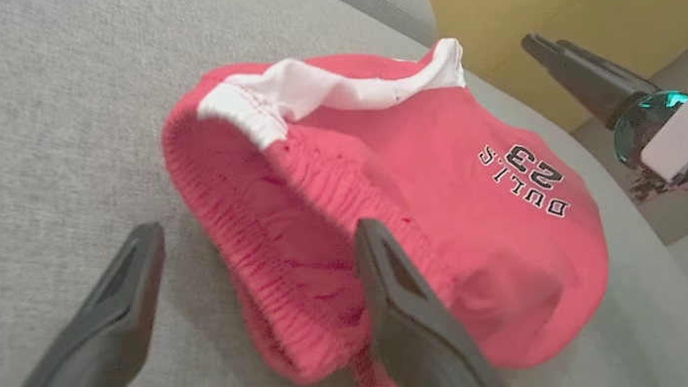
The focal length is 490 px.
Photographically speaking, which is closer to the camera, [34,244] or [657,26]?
[34,244]

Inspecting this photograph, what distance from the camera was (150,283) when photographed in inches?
3.36

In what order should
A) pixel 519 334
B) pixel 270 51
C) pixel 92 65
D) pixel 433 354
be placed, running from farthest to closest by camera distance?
pixel 270 51
pixel 519 334
pixel 92 65
pixel 433 354

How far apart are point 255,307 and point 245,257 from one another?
1.5cm

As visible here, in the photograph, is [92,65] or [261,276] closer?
[261,276]

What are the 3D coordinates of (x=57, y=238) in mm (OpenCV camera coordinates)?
(-76, 12, 119)

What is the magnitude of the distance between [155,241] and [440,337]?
0.055 metres

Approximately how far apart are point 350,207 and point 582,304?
0.159m

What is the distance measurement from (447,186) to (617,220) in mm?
315

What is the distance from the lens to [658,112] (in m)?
0.291

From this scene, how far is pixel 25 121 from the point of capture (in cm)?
13.0

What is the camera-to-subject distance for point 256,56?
0.773 feet

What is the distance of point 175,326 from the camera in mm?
129

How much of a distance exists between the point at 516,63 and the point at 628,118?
494 mm

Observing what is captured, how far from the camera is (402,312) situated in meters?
0.083

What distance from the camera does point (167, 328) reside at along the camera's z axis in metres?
0.127

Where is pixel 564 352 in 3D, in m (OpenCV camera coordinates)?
(0.110, 0.081, 0.266)

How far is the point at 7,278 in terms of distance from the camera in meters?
0.105

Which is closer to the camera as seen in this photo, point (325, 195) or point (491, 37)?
point (325, 195)

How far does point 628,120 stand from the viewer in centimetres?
30.4

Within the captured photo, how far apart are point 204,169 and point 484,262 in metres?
0.092

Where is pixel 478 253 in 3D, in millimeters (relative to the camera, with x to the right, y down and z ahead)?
(42, 19, 163)

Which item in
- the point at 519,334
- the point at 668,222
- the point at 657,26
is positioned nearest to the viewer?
the point at 519,334
